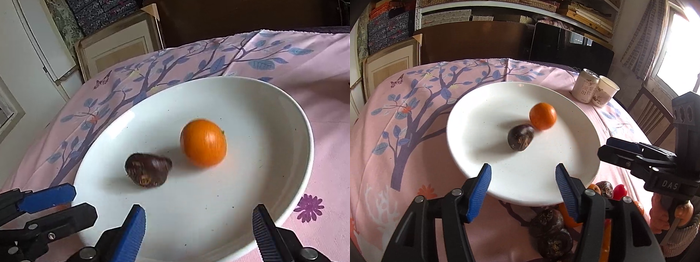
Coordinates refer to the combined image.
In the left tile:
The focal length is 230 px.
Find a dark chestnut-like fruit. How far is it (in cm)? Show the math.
Position in the image: (148, 173)
Endpoints: (143, 187), (150, 153)
Size in pixels = sqrt((150 - 143)^2 + (187 - 153)^2) = 35 px
Real size: about 3.7 cm
Depth = focal length * real size / size in pixels = 230 * 3.7 / 35 = 24.3 cm
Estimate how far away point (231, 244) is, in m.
0.15
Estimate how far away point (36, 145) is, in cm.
43.0
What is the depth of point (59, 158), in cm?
36.4
